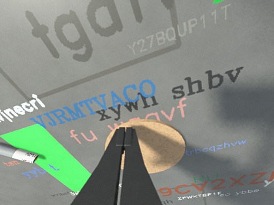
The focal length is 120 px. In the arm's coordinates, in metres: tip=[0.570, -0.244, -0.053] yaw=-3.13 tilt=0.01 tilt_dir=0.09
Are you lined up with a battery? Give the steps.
Battery: pixel (17, 153)
Where the gripper would land: (127, 120)
Offset right in the image ~ -0.129 m
Offset up in the image ~ -0.045 m
Image right, in the arm's axes = (cos(yaw), sin(yaw)) = (cos(-3.13), sin(-3.13)) = (-1.000, -0.012)
Image up, in the arm's axes = (-sin(yaw), cos(yaw)) = (0.012, -1.000)
Move = offset right * image right + offset up * image up = -0.129 * (-1.000, -0.012) + (-0.045) * (0.012, -1.000) = (0.128, 0.047) m
Goal = tip + move = (0.570, -0.244) + (0.128, 0.047) = (0.698, -0.197) m
Distance to move = sqrt(0.128**2 + 0.047**2) = 0.136 m
Lined up (within 0.02 m)? 0.136 >= 0.02, so no
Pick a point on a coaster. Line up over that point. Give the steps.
Coaster: pixel (156, 143)
Where the gripper would land: (127, 120)
Offset right in the image ~ 0.032 m
Offset up in the image ~ -0.029 m
Image right, in the arm's axes = (cos(yaw), sin(yaw)) = (cos(-3.13), sin(-3.13)) = (-1.000, -0.012)
Image up, in the arm's axes = (-sin(yaw), cos(yaw)) = (0.012, -1.000)
Move = offset right * image right + offset up * image up = 0.032 * (-1.000, -0.012) + (-0.029) * (0.012, -1.000) = (-0.032, 0.029) m
Goal = tip + move = (0.570, -0.244) + (-0.032, 0.029) = (0.538, -0.215) m
Distance to move = sqrt((-0.032)**2 + 0.029**2) = 0.043 m
Lined up to begin with (within 0.02 m)? 0.043 >= 0.02, so no
